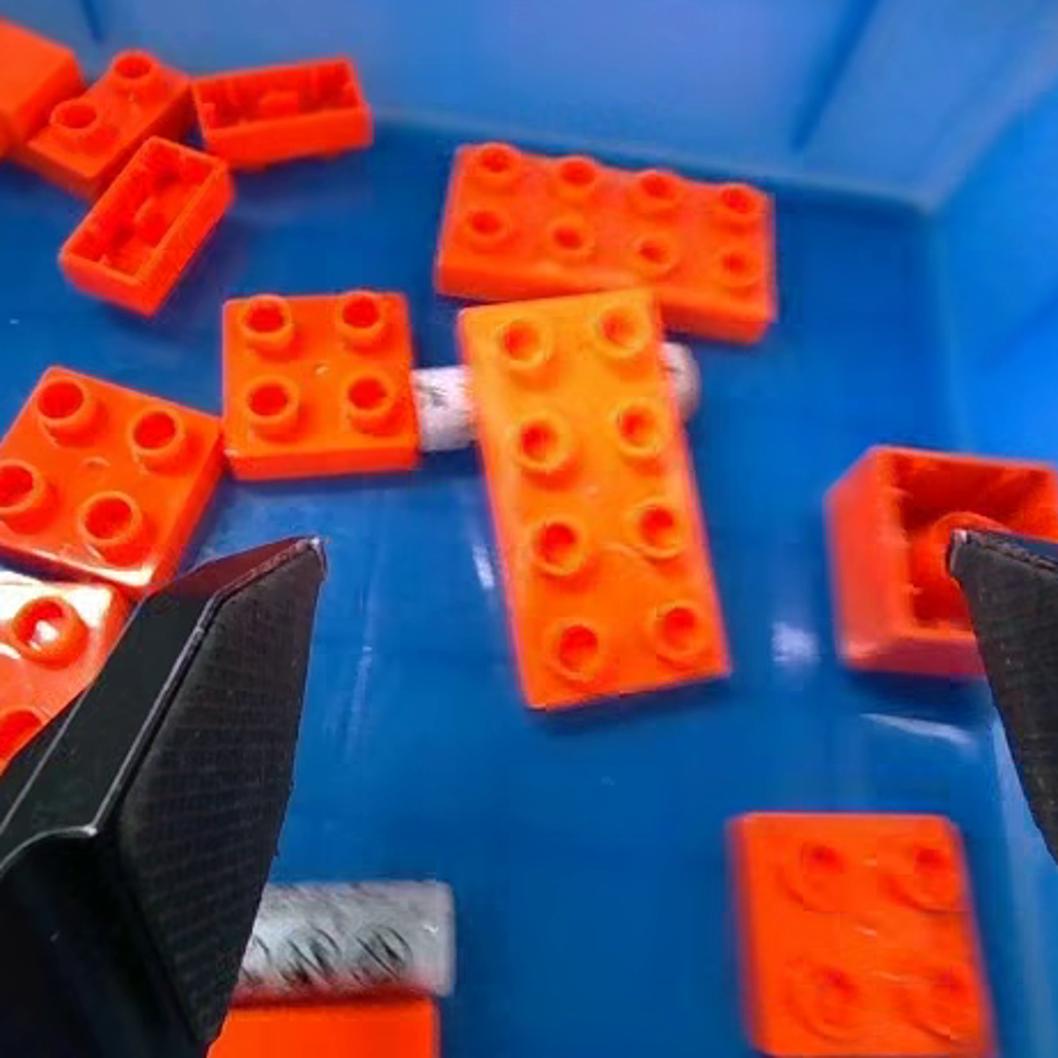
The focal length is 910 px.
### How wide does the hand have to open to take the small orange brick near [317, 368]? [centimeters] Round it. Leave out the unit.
3

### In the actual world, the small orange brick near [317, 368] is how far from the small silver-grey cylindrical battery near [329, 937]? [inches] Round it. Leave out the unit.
4

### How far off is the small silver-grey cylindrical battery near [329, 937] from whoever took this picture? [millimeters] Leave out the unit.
121

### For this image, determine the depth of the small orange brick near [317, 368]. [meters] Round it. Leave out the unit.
0.16

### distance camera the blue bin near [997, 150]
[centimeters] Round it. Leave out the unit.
18

